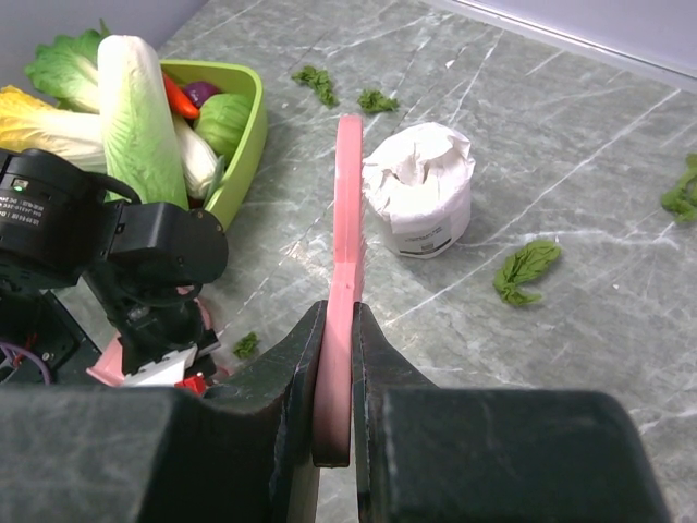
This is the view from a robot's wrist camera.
Input: Give me the depth of the point at (515,53). Use meters. Format: JSON
Output: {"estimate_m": 0.597}
Input: Which of these is closer to the viewer: the point at (232,78) or the point at (62,275)? Format: JSON
Output: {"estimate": "point at (62,275)"}
Input: From the camera's point of view, how much farther is the point at (488,28) than the point at (171,137) in meters? Format: JSON
Output: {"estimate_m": 0.120}
Input: What's the range from the camera to the point at (223,298) in meters? Format: JSON
Output: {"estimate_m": 0.550}
Input: Work out how far the point at (478,125) is from the camera's viewpoint. Use meters. Format: JSON
Output: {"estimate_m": 0.565}
